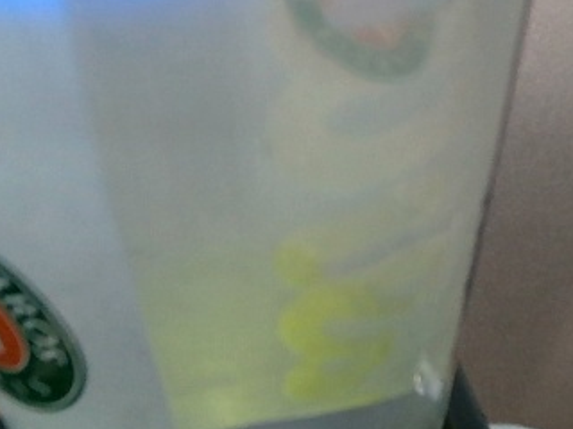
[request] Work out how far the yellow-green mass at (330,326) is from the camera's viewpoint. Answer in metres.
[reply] Maybe 0.087 metres.
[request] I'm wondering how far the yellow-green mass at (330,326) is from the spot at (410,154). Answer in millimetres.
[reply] 23 millimetres or so.
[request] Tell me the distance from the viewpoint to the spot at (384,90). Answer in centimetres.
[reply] 7.8 centimetres from the camera.
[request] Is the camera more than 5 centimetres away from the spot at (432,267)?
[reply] yes
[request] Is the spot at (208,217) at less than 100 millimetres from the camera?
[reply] yes
